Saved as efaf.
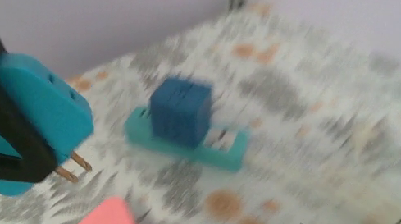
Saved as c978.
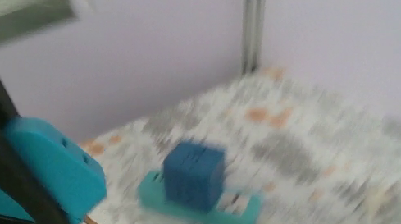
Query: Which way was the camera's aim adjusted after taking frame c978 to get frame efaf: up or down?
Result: down
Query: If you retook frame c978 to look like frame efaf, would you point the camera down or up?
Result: down
